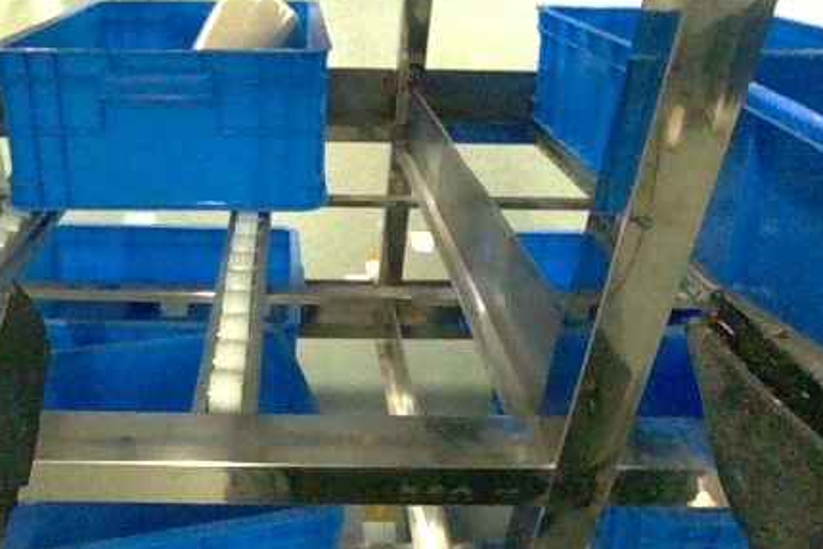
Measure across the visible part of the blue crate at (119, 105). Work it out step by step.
Real size ~ 30.1 cm
Endpoints: (4, 105), (324, 105)
Apparent size = 324 - 4 = 320 px
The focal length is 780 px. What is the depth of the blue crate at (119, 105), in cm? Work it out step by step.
Depth = focal length * real size / apparent size = 780 * 30.1 / 320 = 73.4 cm
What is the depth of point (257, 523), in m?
0.704
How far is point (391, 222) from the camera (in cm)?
123.7
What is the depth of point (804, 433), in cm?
7.6
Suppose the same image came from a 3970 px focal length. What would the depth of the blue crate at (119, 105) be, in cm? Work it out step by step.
Depth = focal length * real size / apparent size = 3970 * 30.1 / 320 = 373.4 cm
